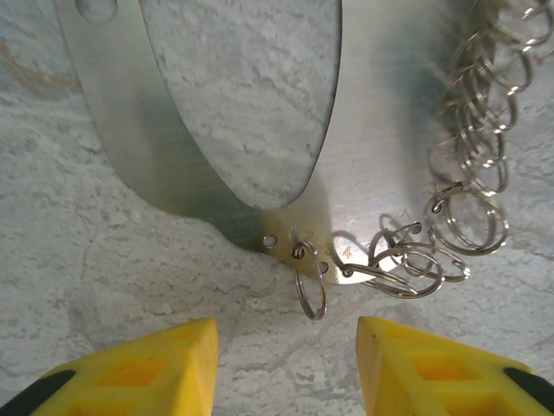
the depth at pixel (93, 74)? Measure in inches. Roughly 3 in.
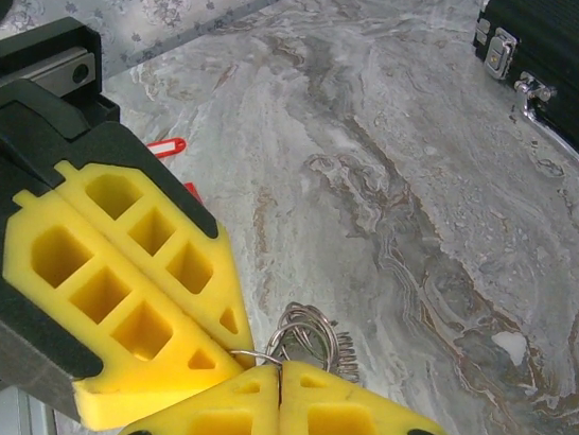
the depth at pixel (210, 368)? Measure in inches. Roughly 4 in.
